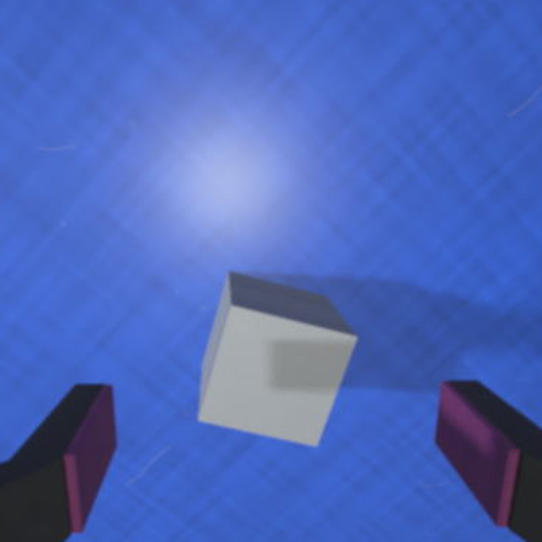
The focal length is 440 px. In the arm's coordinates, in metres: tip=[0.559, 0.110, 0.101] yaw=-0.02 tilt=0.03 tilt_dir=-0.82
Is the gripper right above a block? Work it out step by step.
Block: pixel (273, 361)
Where the gripper would land: (264, 355)
Error right in the image ≈ 0.003 m
Error up in the image ≈ -0.002 m
Image right, in the arm's axes = (cos(yaw), sin(yaw)) = (cos(-0.02), sin(-0.02)) = (1.000, -0.020)
Image up, in the arm's axes = (-sin(yaw), cos(yaw)) = (0.020, 1.000)
Move = error right × image right + error up × image up = 0.003 × (1.000, -0.020) + (-0.002) × (0.020, 1.000) = (0.003, -0.002) m
Target = tip + move = (0.559, 0.110) + (0.003, -0.002) = (0.562, 0.108) m
Distance to move = √(0.003² + (-0.002)²) = 0.004 m
Lined up (within 0.02 m)? 0.004 < 0.02, so yes
